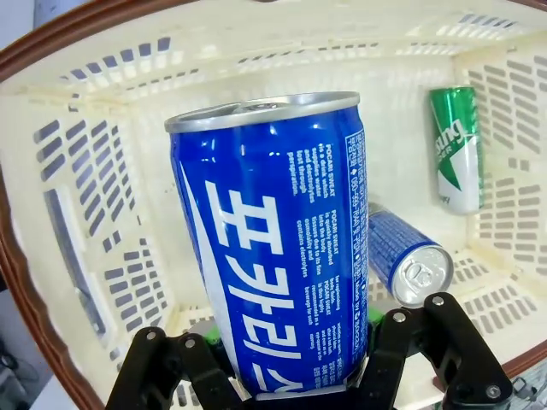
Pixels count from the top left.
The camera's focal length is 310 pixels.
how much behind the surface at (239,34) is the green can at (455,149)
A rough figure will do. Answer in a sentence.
The green can at (455,149) is farther from the camera than the surface at (239,34) by 11 cm.
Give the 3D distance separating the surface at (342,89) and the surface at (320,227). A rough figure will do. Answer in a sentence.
Measured in 3D, the distance from the surface at (342,89) to the surface at (320,227) is 26 cm.
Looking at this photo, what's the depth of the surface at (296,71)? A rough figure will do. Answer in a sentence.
Seen from the camera, the surface at (296,71) lies at a depth of 29 cm.
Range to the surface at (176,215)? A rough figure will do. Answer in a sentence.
Relative to the camera, the surface at (176,215) sits at a depth of 31 cm.
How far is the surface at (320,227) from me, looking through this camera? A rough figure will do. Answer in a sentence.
The surface at (320,227) appears at a camera distance of 8 cm.
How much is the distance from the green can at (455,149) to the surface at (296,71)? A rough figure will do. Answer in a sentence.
The 3D distance between the green can at (455,149) and the surface at (296,71) comes to 18 cm.
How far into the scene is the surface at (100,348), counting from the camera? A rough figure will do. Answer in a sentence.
Seen from the camera, the surface at (100,348) lies at a depth of 17 cm.
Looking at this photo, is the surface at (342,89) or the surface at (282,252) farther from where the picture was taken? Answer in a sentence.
Checking the surface at (342,89) against the surface at (282,252), the farther from the camera turns out to be the surface at (342,89).
